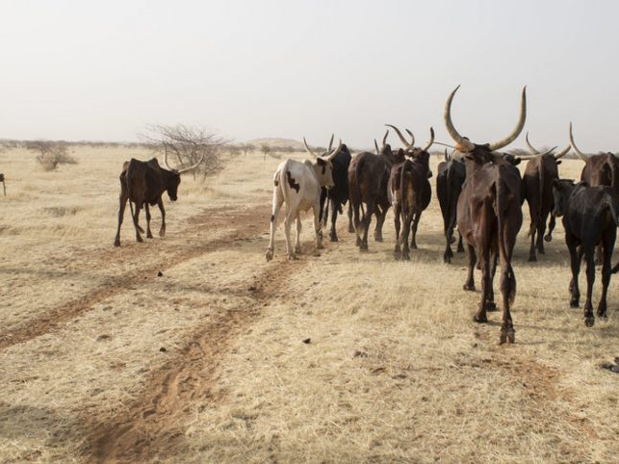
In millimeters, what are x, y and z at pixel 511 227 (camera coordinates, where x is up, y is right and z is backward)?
(44, 2045, -5334)

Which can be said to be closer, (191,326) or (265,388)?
(265,388)

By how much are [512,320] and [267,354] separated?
9.51ft

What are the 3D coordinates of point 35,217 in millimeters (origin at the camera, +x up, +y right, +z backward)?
(379, -6957, -13234)

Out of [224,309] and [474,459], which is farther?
[224,309]

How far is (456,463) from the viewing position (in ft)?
10.8

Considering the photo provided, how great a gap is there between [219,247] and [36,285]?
145 inches

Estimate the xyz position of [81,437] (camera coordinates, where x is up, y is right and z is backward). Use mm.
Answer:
(-1413, -1569, -3592)

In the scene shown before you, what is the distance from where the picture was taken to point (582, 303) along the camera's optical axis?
21.6ft

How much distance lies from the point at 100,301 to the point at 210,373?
9.12 ft

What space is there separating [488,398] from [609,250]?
9.32 feet

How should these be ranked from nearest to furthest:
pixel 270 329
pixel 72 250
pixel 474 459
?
pixel 474 459 → pixel 270 329 → pixel 72 250

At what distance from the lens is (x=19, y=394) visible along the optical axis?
4191 mm

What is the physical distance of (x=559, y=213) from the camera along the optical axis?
6.94 m

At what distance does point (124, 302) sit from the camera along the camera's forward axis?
21.8ft

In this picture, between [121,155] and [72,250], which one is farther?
[121,155]

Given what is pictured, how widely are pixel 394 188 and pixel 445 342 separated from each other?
13.4 ft

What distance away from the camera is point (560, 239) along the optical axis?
11.3m

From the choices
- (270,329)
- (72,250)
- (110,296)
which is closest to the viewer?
(270,329)

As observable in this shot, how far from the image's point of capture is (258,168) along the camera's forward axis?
1457 inches

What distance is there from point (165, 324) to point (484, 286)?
356cm

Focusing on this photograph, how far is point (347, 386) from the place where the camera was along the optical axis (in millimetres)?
4285

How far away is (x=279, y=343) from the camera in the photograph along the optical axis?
209 inches
